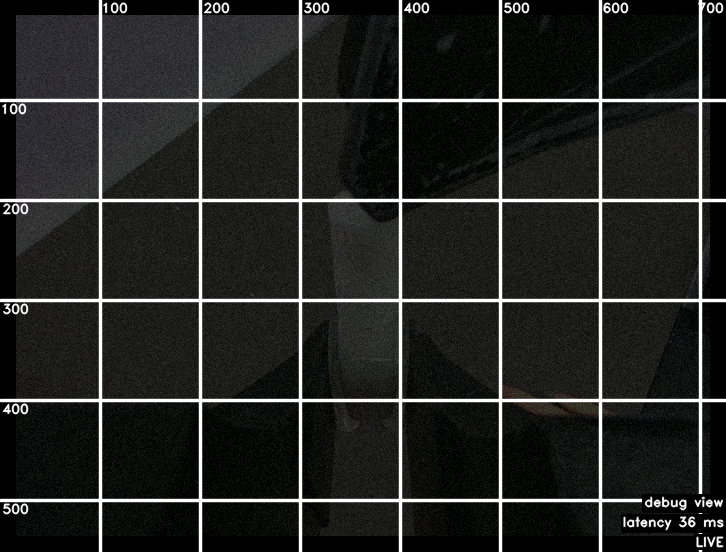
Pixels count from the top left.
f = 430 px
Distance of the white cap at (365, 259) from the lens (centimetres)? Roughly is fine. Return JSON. {"value_cm": 9}
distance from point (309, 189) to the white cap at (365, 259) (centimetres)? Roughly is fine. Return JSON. {"value_cm": 50}
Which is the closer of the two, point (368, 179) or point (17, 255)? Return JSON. {"value": "point (368, 179)"}
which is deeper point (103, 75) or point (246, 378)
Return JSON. {"value": "point (103, 75)"}
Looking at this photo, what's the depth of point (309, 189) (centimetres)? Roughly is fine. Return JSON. {"value_cm": 58}
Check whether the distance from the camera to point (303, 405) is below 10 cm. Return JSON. {"value": true}
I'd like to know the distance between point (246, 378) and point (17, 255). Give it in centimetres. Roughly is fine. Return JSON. {"value_cm": 38}
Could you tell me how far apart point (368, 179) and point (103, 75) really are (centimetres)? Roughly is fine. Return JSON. {"value_cm": 66}
